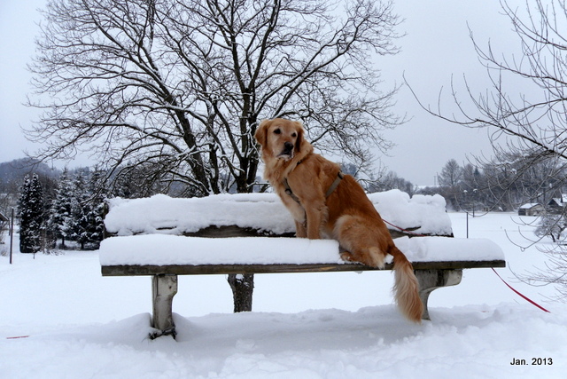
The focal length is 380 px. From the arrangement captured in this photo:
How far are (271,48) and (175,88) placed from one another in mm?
2531

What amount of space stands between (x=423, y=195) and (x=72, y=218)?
136 ft

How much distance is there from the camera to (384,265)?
2.96 metres

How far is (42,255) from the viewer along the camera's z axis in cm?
3469

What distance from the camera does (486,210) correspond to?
5.11 m

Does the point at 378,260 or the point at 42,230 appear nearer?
the point at 378,260

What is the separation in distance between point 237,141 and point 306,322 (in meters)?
6.21

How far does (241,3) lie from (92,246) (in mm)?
38381

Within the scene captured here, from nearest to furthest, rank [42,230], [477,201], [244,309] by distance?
[477,201] < [244,309] < [42,230]

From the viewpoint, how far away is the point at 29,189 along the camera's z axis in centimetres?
3478

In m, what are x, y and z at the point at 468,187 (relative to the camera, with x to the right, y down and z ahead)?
(3.02, -0.03, 6.20)

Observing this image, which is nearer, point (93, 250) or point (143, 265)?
point (143, 265)

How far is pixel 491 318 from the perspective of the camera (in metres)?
3.38

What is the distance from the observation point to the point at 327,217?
11.3 feet

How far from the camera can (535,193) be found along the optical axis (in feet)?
16.1

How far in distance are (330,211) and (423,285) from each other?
1.18 m

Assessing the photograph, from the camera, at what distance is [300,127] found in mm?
3547

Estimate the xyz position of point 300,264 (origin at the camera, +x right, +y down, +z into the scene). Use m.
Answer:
(0.13, 0.55, 2.82)

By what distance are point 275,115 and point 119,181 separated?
3635mm

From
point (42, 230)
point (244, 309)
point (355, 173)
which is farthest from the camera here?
point (42, 230)

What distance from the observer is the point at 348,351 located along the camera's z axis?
2.64m

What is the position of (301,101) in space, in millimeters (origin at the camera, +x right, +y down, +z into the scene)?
(418, -2018, 8711)

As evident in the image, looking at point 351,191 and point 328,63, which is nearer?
point 351,191
